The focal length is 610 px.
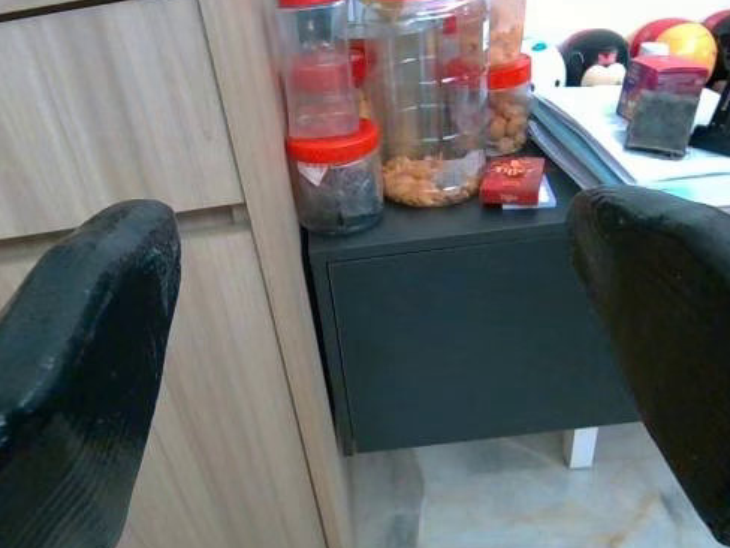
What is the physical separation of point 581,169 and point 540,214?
87 millimetres

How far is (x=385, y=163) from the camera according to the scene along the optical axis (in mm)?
731

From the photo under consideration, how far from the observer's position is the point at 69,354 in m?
0.058

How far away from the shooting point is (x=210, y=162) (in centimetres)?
41.7

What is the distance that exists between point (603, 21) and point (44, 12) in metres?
0.844

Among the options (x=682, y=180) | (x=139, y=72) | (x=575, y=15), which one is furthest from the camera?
(x=575, y=15)

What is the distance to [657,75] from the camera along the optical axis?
0.688 metres

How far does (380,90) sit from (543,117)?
25.5 cm

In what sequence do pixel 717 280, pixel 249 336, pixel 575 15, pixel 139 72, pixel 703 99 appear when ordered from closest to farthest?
pixel 717 280
pixel 139 72
pixel 249 336
pixel 703 99
pixel 575 15

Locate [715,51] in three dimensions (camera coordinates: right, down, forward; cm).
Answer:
(49.0, -31.3, 88.8)

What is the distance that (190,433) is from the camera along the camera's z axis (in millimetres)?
567

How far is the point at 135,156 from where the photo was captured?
409mm

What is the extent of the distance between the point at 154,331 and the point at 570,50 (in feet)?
3.112

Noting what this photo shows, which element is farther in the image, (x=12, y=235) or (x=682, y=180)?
(x=682, y=180)

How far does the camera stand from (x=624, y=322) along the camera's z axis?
3.51 inches

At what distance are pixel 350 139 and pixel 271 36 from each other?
0.131 metres

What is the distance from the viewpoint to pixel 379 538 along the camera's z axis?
96.6 centimetres

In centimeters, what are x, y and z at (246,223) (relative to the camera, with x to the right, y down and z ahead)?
(-9.1, -3.7, 45.3)

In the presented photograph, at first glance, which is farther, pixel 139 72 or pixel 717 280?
pixel 139 72

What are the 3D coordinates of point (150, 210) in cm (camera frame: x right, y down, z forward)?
(-3.2, -0.9, 8.7)

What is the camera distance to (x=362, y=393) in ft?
2.531

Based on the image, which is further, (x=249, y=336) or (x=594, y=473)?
(x=594, y=473)

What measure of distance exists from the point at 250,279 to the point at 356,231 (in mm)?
234
